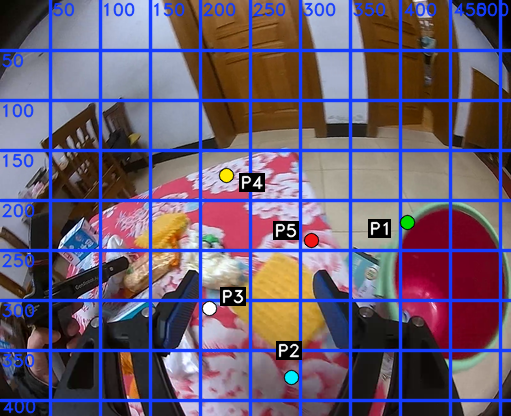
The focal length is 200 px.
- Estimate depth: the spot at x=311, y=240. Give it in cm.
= 21.6
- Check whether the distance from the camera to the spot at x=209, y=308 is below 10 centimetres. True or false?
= false
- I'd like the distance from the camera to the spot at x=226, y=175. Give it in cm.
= 35.6
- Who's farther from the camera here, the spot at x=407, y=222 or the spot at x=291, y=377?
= spot at x=407, y=222
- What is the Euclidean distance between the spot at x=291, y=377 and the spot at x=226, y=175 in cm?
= 32.8
